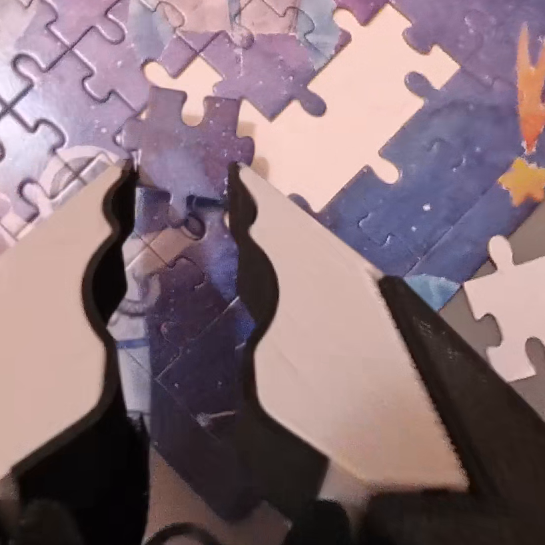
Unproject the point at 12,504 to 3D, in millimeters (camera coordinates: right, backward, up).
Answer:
(-31, -62, -27)

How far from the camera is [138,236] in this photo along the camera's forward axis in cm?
16.2

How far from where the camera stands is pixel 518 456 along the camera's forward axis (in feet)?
0.243

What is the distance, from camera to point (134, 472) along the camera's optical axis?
162 millimetres

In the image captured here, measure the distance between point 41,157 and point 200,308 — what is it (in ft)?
0.227

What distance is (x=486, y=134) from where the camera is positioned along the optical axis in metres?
0.175

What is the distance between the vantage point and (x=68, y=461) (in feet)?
0.218

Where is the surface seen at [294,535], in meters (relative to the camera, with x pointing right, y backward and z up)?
(0.002, -0.062, -0.028)

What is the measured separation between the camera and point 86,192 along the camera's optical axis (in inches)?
4.42

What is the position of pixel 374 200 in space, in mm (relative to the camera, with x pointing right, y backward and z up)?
(30, -171, 23)

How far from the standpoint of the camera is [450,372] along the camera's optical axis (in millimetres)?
83

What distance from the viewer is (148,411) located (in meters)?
0.163

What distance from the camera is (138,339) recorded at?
162 millimetres
